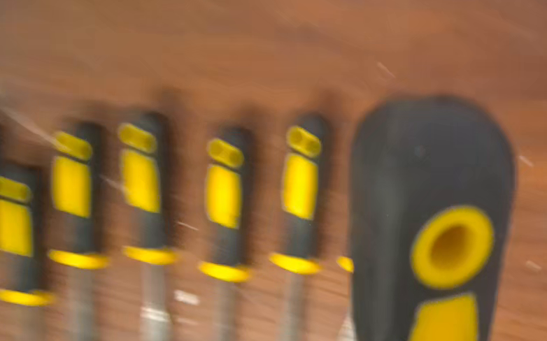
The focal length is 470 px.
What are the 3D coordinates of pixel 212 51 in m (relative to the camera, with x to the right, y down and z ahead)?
(-0.023, -0.047, 0.232)

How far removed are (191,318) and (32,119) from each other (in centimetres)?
11.9

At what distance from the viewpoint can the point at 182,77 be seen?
0.777 ft

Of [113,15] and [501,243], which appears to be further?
[113,15]

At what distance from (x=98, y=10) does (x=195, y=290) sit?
12.9cm

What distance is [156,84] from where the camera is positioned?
242mm

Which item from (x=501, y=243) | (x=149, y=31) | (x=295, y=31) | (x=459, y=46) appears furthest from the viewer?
(x=149, y=31)

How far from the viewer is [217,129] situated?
22.7 cm

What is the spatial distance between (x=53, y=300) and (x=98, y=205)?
51 millimetres

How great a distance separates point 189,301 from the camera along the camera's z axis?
0.23 metres

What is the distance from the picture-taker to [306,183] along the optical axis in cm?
20.3

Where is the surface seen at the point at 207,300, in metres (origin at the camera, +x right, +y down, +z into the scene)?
(-0.029, 0.058, 0.225)

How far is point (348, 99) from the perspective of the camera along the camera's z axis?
0.21 m

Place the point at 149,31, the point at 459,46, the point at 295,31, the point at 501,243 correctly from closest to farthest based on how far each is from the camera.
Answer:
the point at 501,243 → the point at 459,46 → the point at 295,31 → the point at 149,31

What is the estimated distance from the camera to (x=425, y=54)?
19.7cm

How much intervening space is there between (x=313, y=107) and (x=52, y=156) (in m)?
0.13

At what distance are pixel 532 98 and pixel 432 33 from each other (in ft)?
0.16

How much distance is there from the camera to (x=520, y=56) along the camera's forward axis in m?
0.18

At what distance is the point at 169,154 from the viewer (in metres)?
0.24

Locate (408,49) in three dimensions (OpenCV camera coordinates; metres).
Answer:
(0.058, -0.047, 0.200)

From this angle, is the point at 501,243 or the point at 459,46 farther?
the point at 459,46

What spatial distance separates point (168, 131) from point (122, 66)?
3.6 centimetres

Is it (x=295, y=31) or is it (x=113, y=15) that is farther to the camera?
(x=113, y=15)
